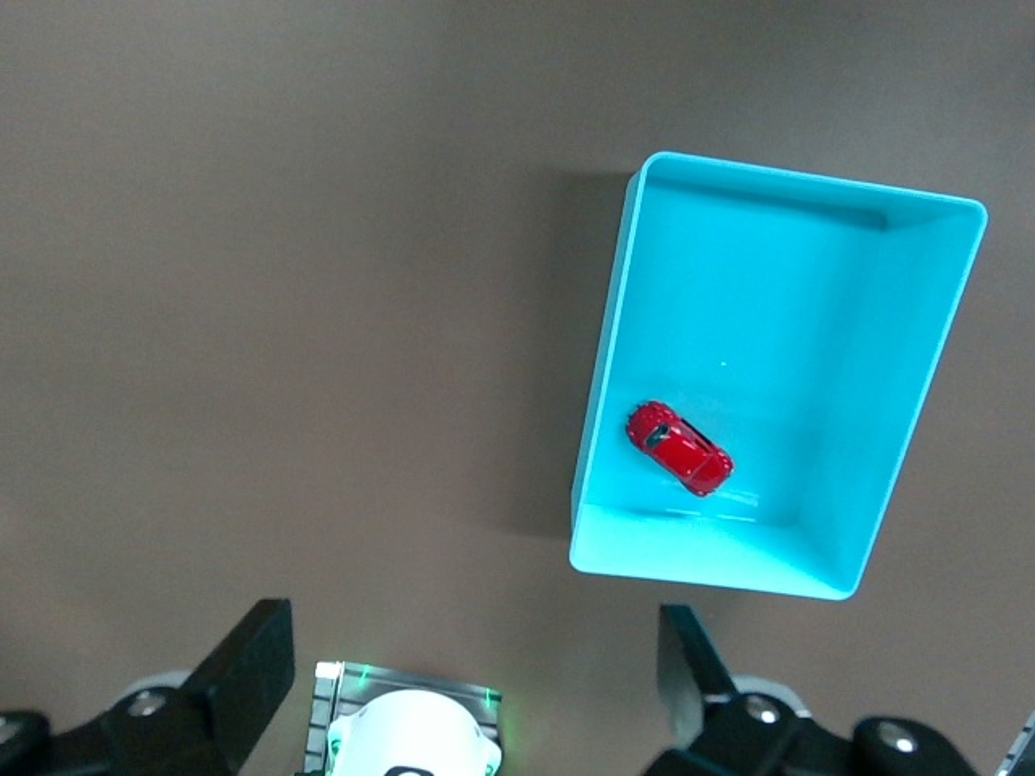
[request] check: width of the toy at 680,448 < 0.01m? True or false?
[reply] False
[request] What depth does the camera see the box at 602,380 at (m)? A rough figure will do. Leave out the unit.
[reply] 0.41
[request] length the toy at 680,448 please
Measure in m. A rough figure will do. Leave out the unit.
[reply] 0.08
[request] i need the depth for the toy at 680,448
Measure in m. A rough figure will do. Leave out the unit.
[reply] 0.45
